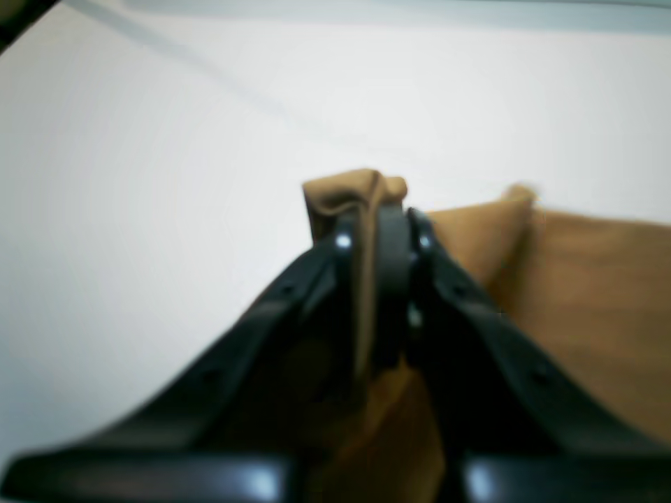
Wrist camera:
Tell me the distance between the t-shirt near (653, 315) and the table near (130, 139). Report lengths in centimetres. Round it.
~35cm

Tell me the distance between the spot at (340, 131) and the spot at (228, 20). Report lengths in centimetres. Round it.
~23cm

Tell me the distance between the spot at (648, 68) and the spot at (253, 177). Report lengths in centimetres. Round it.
~34cm

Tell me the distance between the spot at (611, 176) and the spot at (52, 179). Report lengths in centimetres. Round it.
~37cm

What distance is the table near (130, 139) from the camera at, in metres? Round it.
~0.29m

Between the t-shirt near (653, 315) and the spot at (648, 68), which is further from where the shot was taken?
the spot at (648, 68)

